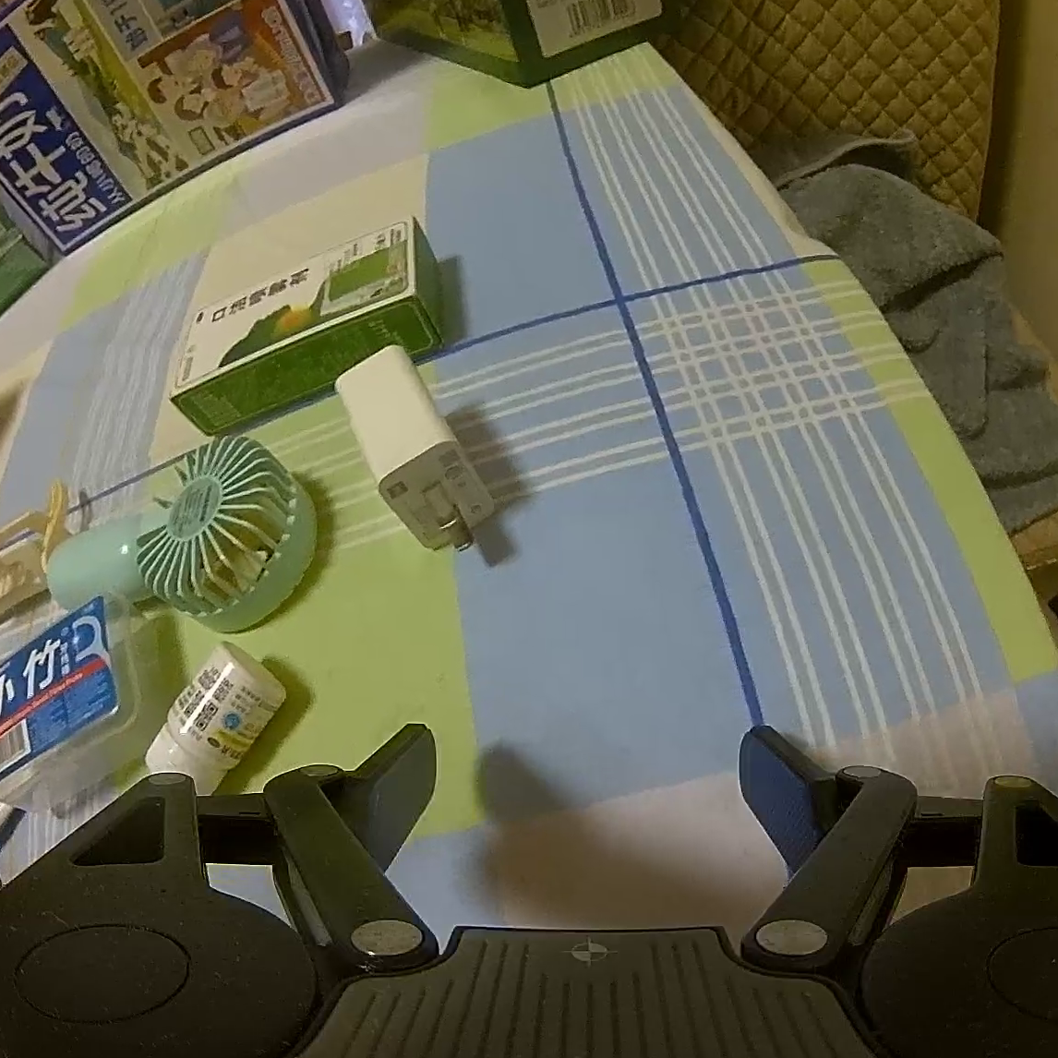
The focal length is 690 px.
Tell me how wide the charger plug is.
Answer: 2.5 centimetres
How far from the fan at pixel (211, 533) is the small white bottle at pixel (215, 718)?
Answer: 6.0 centimetres
